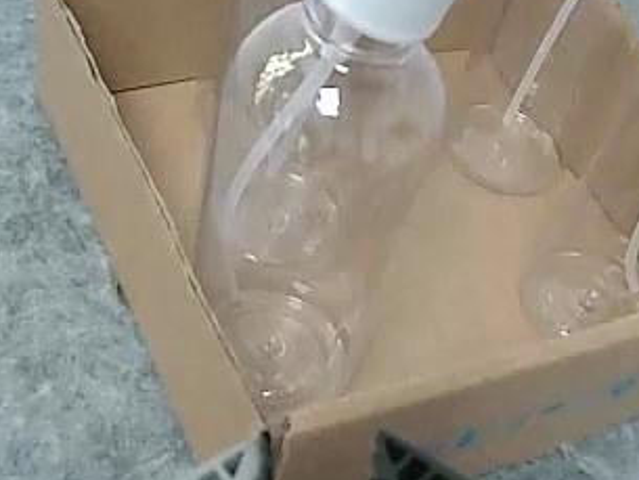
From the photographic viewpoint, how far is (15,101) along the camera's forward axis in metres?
0.266

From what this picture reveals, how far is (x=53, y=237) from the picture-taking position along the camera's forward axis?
23.4 cm

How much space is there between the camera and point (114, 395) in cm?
20.5

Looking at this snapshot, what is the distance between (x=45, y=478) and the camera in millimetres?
191

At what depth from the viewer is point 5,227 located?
23.3 cm
